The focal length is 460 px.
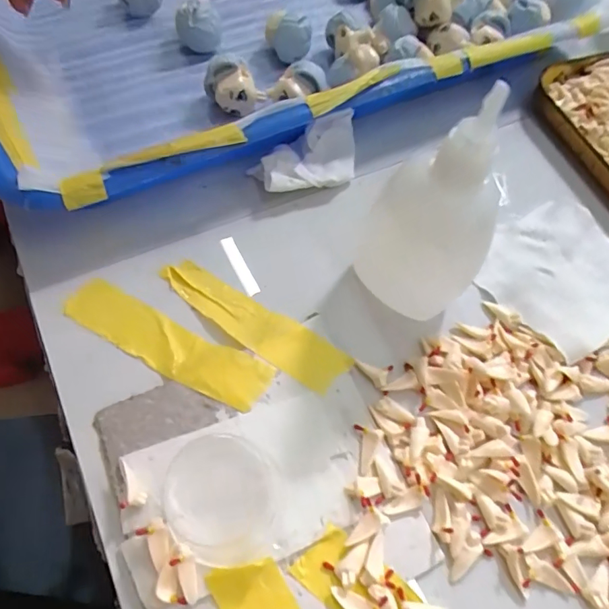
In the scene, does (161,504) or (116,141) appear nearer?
(161,504)

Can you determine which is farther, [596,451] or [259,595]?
[596,451]

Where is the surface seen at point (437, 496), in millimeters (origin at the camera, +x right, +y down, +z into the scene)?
(46, 66, 160)

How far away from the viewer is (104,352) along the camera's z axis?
0.580 ft

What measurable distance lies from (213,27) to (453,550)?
261 millimetres

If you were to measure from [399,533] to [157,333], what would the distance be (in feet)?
0.372

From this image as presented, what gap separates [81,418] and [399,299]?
125mm

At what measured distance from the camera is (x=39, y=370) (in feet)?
2.875

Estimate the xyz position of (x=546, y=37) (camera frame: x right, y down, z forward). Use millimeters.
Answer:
(126, -139, 242)

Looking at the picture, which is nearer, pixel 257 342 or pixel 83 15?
pixel 257 342

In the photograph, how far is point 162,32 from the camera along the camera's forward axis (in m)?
0.256

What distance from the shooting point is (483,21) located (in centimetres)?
25.7

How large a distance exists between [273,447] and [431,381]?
6.5 centimetres

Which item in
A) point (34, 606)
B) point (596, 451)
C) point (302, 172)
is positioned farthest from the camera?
point (34, 606)

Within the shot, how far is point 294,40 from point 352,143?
67 mm

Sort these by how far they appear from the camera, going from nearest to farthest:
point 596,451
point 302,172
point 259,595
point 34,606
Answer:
point 259,595 → point 596,451 → point 302,172 → point 34,606

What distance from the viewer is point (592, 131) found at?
23.6 cm

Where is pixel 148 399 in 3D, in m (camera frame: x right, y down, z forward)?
(-0.056, 0.034, 0.167)

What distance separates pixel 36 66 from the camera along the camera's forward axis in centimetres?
23.5

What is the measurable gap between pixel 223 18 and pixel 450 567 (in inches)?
11.17

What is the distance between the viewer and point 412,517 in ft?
0.511

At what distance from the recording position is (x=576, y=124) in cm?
23.9

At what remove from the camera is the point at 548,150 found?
0.245 metres
